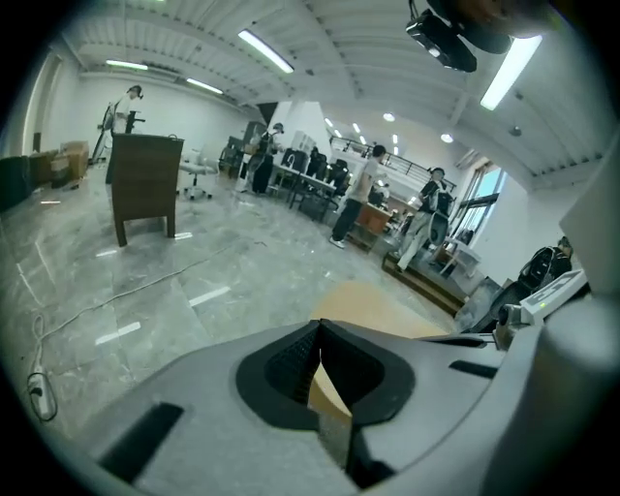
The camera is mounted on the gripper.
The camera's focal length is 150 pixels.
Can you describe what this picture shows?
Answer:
A fisheye view past a grey and black gripper shows a bright, white-walled room with a shiny tiled floor, where several people stand among furniture and equipment.
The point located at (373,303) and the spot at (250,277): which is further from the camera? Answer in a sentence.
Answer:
Between the point located at (373,303) and the spot at (250,277), the one lying at greater depth is the spot at (250,277).
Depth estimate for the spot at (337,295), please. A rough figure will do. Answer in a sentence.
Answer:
The camera depth at the spot at (337,295) is 0.4 m.
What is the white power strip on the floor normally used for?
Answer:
Plugging in electrical devices
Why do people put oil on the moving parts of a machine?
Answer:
Oil reduces friction, so the parts move smoothly and wear out more slowly.
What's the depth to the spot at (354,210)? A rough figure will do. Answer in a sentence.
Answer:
Measured from the camera, the spot at (354,210) is 2.0 m away.
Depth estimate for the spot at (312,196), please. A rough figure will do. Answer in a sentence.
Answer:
The spot at (312,196) is at a depth of 3.2 m.
